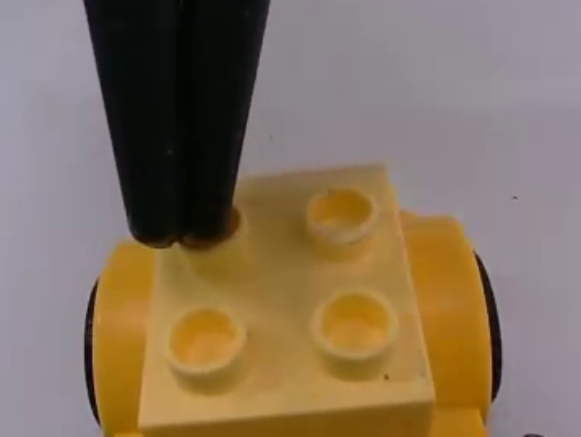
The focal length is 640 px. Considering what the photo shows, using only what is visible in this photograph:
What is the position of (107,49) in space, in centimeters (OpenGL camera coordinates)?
(-1.8, 1.6, -6.3)

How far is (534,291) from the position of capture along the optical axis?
127 millimetres

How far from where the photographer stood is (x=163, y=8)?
6.2 cm

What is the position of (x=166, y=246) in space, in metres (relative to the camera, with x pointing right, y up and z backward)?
(-0.015, -0.003, -0.075)

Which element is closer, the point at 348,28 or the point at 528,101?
the point at 528,101

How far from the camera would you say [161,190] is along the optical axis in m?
0.07

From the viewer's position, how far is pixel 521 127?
16.3 centimetres

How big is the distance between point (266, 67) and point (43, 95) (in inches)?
2.60

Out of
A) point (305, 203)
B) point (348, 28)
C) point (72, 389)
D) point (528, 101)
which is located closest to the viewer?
point (305, 203)

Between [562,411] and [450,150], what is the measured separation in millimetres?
72

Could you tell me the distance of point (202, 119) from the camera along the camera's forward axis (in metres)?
0.07

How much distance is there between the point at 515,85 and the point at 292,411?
0.14 meters

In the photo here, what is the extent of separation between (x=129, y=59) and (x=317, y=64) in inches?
5.22

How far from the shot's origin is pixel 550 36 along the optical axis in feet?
0.63

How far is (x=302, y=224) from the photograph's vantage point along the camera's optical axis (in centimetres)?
8.4

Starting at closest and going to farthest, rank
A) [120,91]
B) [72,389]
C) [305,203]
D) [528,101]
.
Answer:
[120,91]
[305,203]
[72,389]
[528,101]

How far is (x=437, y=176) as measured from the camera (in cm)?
15.3

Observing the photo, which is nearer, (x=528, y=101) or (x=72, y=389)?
(x=72, y=389)

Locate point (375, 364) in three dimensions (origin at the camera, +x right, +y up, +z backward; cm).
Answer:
(0.9, -1.6, -7.0)

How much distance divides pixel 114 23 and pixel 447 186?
10.4 centimetres

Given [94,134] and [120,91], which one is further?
[94,134]

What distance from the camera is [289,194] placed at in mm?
88

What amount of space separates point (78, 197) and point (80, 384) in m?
0.05
